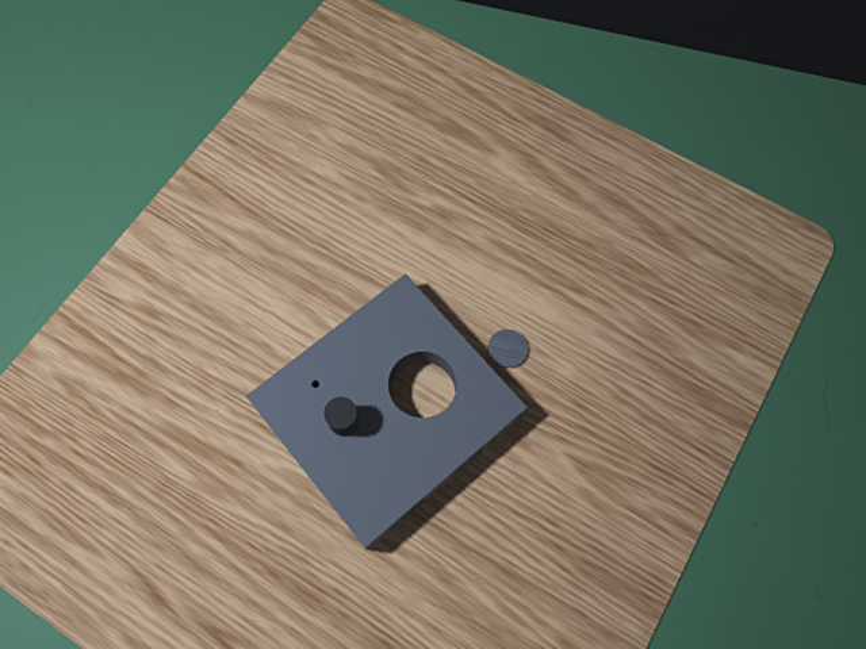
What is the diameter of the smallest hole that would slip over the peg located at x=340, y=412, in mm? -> 16
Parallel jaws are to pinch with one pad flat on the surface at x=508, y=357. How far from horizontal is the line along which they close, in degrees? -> 90
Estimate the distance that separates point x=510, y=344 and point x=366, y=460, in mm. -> 104
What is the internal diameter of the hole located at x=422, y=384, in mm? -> 36
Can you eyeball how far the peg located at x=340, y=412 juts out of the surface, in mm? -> 19
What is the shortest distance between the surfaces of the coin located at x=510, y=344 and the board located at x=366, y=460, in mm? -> 8
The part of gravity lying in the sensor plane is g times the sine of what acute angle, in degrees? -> 20
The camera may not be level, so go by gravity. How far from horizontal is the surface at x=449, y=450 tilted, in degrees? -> 0
